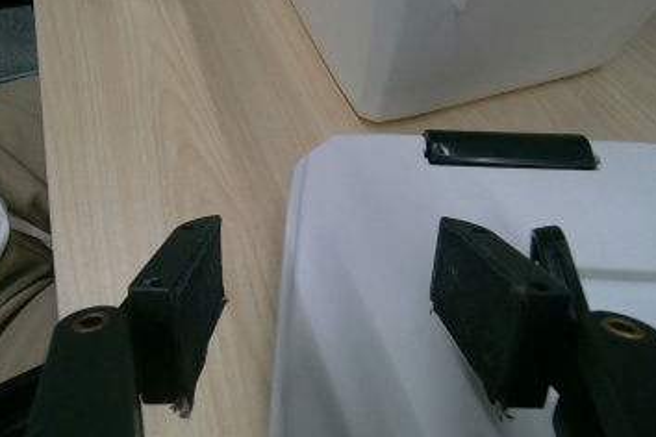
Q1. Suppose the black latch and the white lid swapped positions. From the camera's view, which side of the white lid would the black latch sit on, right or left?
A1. left

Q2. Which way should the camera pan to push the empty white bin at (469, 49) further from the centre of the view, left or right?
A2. left

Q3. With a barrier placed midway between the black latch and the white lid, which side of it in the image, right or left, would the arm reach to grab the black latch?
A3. right

